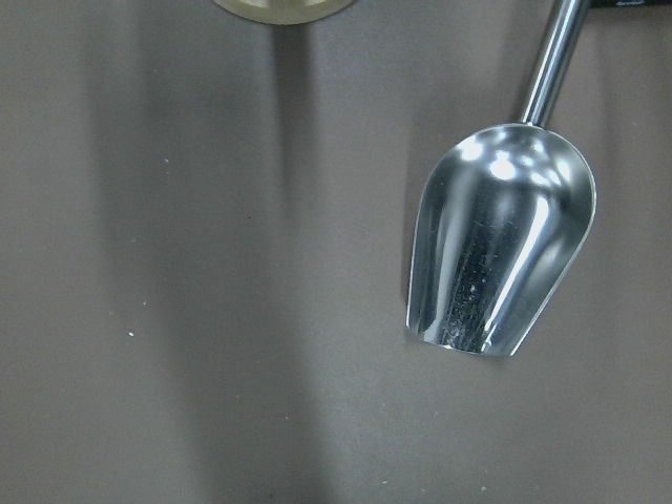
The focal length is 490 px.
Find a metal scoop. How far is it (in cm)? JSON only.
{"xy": [507, 207], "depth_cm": 28.5}
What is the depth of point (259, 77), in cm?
31.0
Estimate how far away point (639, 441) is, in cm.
32.9
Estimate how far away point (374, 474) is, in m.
0.34
